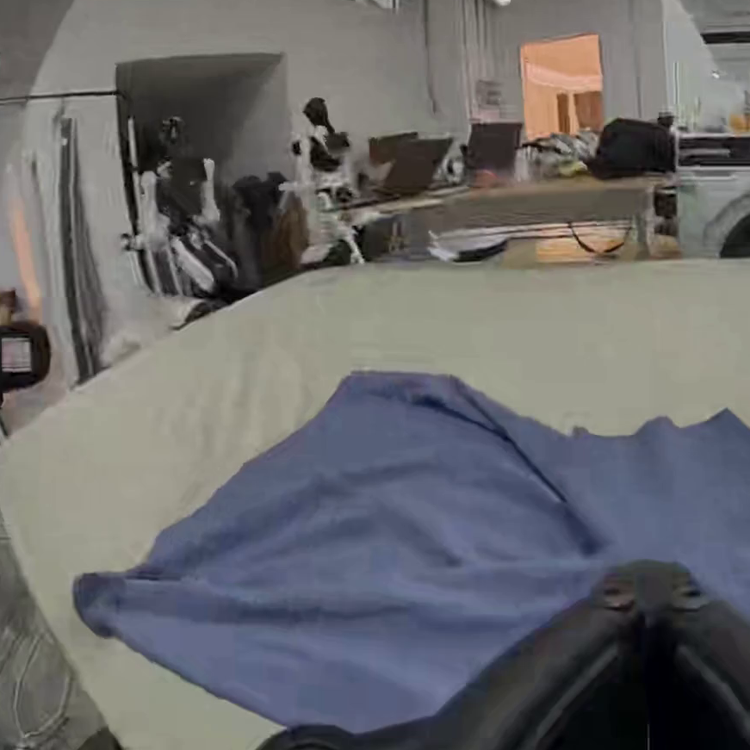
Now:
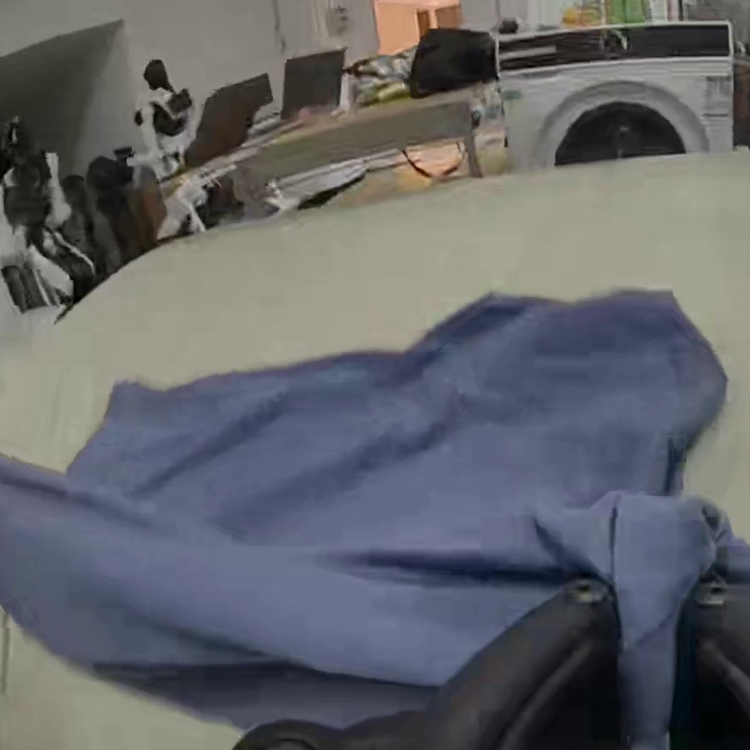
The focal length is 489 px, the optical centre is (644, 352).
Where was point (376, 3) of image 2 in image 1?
[524, 80]
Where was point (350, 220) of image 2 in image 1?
[549, 278]
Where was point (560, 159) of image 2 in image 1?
[723, 252]
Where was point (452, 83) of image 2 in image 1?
[633, 170]
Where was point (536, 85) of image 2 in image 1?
[709, 182]
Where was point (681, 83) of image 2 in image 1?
out of view
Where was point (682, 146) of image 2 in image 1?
out of view
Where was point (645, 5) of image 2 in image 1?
out of view
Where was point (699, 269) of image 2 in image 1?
out of view
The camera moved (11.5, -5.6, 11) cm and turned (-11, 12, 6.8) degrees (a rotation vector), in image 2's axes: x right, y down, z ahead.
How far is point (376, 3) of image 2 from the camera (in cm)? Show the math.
Match in image 1: (524, 80)
Lens distortion: too large to triangulate
Depth ≈ 436.9 cm
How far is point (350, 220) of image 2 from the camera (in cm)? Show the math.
Match in image 1: (549, 278)
Lens distortion: too large to triangulate
Depth ≈ 76.5 cm
